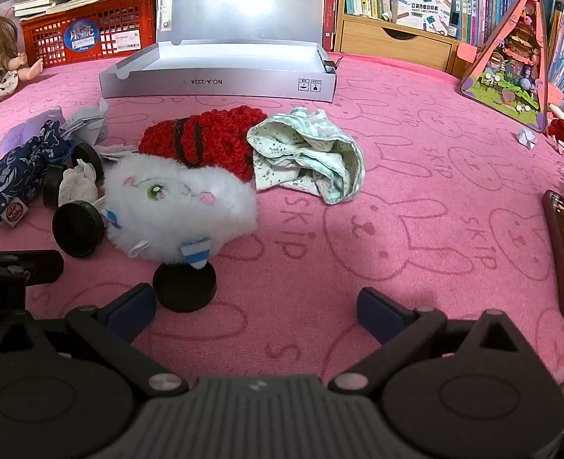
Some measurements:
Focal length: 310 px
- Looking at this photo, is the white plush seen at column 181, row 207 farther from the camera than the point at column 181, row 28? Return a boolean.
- False
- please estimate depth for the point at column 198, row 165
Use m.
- 0.198 metres.
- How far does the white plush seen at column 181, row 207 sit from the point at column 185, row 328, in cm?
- 5.8 centimetres.
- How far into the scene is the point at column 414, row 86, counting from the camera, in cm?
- 46.4 centimetres.
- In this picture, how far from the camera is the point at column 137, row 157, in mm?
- 174 millimetres.
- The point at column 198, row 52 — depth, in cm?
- 48.8 centimetres.
